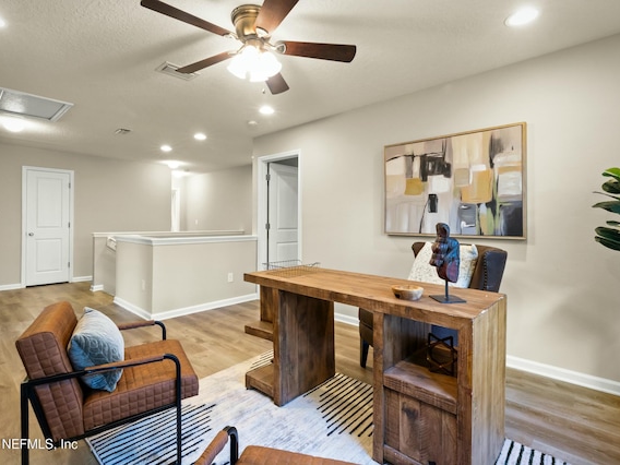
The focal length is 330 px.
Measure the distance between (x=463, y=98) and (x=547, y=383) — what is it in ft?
7.86

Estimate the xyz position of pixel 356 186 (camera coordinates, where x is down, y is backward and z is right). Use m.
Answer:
(-0.53, -3.77, 0.53)

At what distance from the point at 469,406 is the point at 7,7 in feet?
10.7

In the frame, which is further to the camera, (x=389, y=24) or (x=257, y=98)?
(x=257, y=98)

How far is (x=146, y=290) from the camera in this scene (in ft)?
13.2

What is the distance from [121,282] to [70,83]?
2.65 metres

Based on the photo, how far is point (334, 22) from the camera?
2.15 meters

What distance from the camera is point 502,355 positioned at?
163 cm

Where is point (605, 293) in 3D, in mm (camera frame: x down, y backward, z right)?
(425, -2329, 2072)

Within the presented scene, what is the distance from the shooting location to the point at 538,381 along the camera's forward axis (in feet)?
8.13

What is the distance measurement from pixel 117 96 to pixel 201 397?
3064mm

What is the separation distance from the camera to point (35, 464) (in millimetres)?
1619

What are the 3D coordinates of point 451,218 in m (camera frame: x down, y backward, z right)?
(-0.12, -2.97, 1.27)

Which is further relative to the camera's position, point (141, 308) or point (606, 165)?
point (141, 308)

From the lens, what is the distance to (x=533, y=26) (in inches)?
86.2

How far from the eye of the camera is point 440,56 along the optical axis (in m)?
2.57

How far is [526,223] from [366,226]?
152 centimetres

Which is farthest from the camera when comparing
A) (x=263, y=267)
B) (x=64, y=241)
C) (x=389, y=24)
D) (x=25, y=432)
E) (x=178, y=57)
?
(x=64, y=241)

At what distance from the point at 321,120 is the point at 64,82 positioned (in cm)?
265

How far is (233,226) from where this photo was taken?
8.09 m

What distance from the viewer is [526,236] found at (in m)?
2.62

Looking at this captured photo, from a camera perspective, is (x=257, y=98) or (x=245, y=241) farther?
(x=245, y=241)

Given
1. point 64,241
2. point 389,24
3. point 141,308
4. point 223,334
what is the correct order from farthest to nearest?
point 64,241 → point 141,308 → point 223,334 → point 389,24
